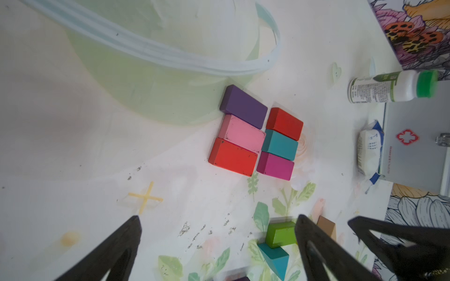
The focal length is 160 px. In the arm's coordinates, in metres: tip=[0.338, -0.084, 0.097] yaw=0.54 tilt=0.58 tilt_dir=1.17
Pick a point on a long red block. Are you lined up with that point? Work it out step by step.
Long red block: at (228, 156)
Spot straight below the gripper: (181, 173)
Offset right in the picture ~ 0.053 m
Offset up in the picture ~ 0.015 m
Picture right, in the arm's axes = (cos(yaw), sin(yaw)) = (cos(0.54), sin(0.54)) = (0.858, 0.514)
Picture up, in the arm's axes = (-sin(yaw), cos(yaw)) = (-0.514, 0.858)
Move = offset right * picture right + offset up * picture up = 0.053 * (0.858, 0.514) + 0.015 * (-0.514, 0.858) = (0.038, 0.040) m
New position = tip + move = (0.338, -0.084) + (0.038, 0.040) = (0.376, -0.044) m
Distance to move = sqrt(0.038**2 + 0.040**2) = 0.055 m
Lined up (within 0.02 m)? 0.055 >= 0.02, so no
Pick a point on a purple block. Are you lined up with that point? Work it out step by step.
Purple block: at (239, 104)
Spot straight below the gripper: (181, 173)
Offset right in the picture ~ 0.069 m
Offset up in the picture ~ 0.072 m
Picture right, in the arm's axes = (cos(yaw), sin(yaw)) = (cos(0.54), sin(0.54)) = (0.858, 0.514)
Picture up, in the arm's axes = (-sin(yaw), cos(yaw)) = (-0.514, 0.858)
Move = offset right * picture right + offset up * picture up = 0.069 * (0.858, 0.514) + 0.072 * (-0.514, 0.858) = (0.022, 0.097) m
New position = tip + move = (0.338, -0.084) + (0.022, 0.097) = (0.360, 0.013) m
Distance to move = sqrt(0.022**2 + 0.097**2) = 0.099 m
Lined up (within 0.02 m)? 0.099 >= 0.02, so no
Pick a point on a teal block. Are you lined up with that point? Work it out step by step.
Teal block: at (280, 145)
Spot straight below the gripper: (181, 173)
Offset right in the picture ~ 0.140 m
Offset up in the picture ~ 0.018 m
Picture right, in the arm's axes = (cos(yaw), sin(yaw)) = (cos(0.54), sin(0.54)) = (0.858, 0.514)
Picture up, in the arm's axes = (-sin(yaw), cos(yaw)) = (-0.514, 0.858)
Move = offset right * picture right + offset up * picture up = 0.140 * (0.858, 0.514) + 0.018 * (-0.514, 0.858) = (0.111, 0.087) m
New position = tip + move = (0.338, -0.084) + (0.111, 0.087) = (0.449, 0.003) m
Distance to move = sqrt(0.111**2 + 0.087**2) = 0.141 m
Lined up (within 0.02 m)? 0.141 >= 0.02, so no
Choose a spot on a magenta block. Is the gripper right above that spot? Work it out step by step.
Magenta block: at (274, 166)
Spot straight below the gripper: (181, 173)
Offset right in the picture ~ 0.129 m
Offset up in the picture ~ -0.009 m, after correcting for the viewing angle (in raw pixels, the point is above the landing spot)
Picture right, in the arm's axes = (cos(yaw), sin(yaw)) = (cos(0.54), sin(0.54)) = (0.858, 0.514)
Picture up, in the arm's axes = (-sin(yaw), cos(yaw)) = (-0.514, 0.858)
Move = offset right * picture right + offset up * picture up = 0.129 * (0.858, 0.514) + (-0.009) * (-0.514, 0.858) = (0.115, 0.059) m
New position = tip + move = (0.338, -0.084) + (0.115, 0.059) = (0.453, -0.025) m
Distance to move = sqrt(0.115**2 + 0.059**2) = 0.129 m
Lined up (within 0.02 m)? 0.129 >= 0.02, so no
